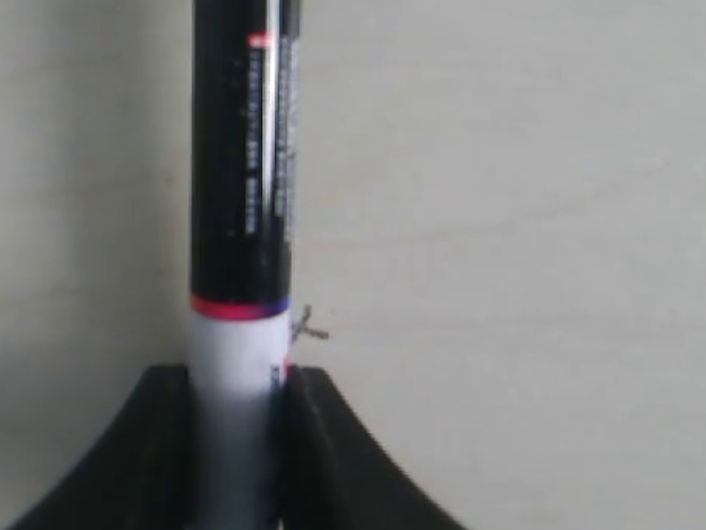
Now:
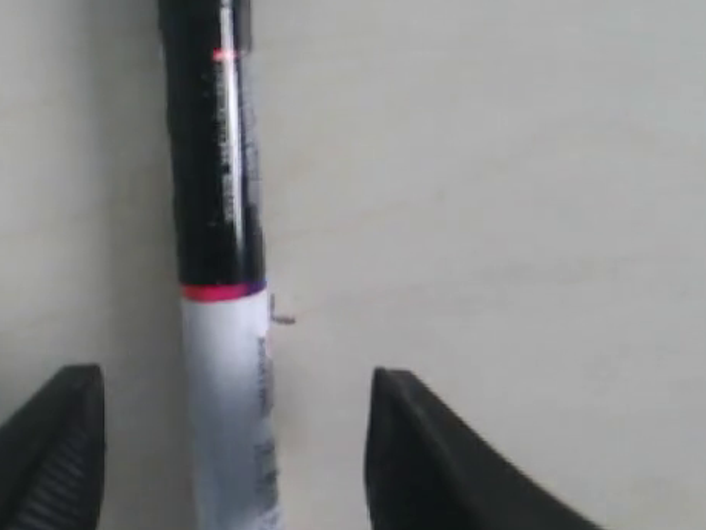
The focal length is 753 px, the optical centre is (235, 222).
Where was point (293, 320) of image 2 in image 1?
[327, 335]
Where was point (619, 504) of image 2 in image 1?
out of view
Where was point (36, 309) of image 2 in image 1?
[49, 285]
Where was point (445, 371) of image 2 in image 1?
[471, 414]
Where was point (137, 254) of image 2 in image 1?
[167, 243]
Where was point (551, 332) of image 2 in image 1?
[587, 390]
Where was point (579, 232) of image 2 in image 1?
[635, 292]
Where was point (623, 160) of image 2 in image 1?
[694, 224]
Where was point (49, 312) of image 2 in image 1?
[63, 291]
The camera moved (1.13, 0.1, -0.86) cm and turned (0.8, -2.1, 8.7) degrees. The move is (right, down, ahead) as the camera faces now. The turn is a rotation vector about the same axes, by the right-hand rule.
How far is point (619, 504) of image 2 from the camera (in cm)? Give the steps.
In image 1: out of view, so can't triangulate
Depth by eye ≈ 13.6 cm
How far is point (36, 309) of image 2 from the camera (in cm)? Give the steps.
In image 1: (49, 285)
Lens distortion: small
With the camera's turn undone = (49, 285) rotated by (-0.8, 2.1, -8.7) degrees = (90, 320)
Shift in x = 90 − 36 = 54 px
Pixels from centre = 90 − 235 = -145 px
Depth = (focal length × move right − pixels from centre × move ahead) ÷ shift = (753 × 1.13 − (-145) × (-0.86)) ÷ 54 = (850.89 − 124.7) ÷ 54 = 726.19 ÷ 54 = 13.4 cm
